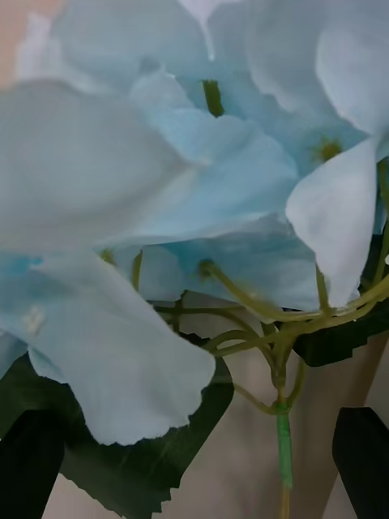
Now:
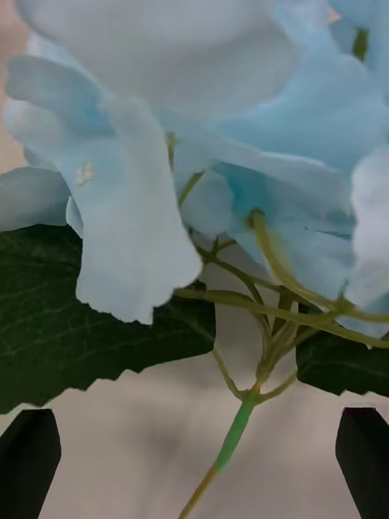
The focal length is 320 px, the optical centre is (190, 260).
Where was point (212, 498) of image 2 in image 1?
out of view
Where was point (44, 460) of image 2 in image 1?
on the gripper
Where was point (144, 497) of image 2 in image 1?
out of view
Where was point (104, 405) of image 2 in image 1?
out of view
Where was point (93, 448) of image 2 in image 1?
out of view
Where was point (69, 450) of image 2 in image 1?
out of view
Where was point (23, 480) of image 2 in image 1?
out of view
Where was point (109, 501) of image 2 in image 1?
out of view
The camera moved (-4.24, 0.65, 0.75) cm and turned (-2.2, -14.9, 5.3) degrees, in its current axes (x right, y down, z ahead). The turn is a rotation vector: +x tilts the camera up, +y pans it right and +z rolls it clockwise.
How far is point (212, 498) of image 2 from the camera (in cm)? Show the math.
Match in image 1: out of view, so can't triangulate
Depth ≈ 13.5 cm
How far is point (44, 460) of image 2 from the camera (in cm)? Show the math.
Match in image 1: it moves with the camera, so can't triangulate
Depth ≈ 8.6 cm
